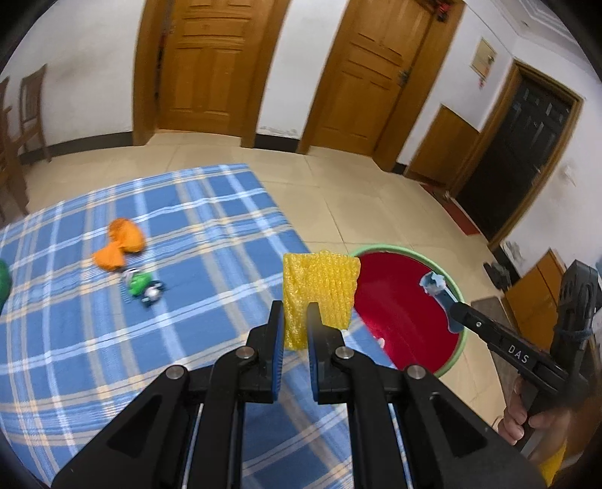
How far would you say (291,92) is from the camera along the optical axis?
1370 mm

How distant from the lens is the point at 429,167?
209.3 cm

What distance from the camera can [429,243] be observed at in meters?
1.449

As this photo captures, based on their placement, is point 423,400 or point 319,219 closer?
point 423,400

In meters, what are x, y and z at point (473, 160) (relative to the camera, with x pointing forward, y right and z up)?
(1.929, 1.996, 1.006)

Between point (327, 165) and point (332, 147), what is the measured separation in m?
0.411

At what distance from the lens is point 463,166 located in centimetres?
203.4

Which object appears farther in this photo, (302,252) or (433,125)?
(433,125)

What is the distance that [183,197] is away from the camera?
297 mm

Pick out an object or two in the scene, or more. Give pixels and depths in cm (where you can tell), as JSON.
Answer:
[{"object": "blue plaid table", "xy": [188, 233], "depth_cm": 25.9}, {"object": "yellow foam net sleeve", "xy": [319, 293]}, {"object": "brush", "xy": [436, 287], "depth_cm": 19.5}, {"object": "orange wrapper", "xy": [120, 244], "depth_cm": 20.0}]

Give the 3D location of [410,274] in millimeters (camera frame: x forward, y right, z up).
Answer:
(403, 214, -48)

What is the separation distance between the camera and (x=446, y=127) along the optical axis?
67.09 inches

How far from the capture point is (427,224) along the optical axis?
1.619m

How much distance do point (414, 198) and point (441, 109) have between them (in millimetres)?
945

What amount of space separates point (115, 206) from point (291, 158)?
1580mm

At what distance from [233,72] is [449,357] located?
6.494ft

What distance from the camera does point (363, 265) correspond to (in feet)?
1.287

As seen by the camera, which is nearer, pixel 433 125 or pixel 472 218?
pixel 433 125
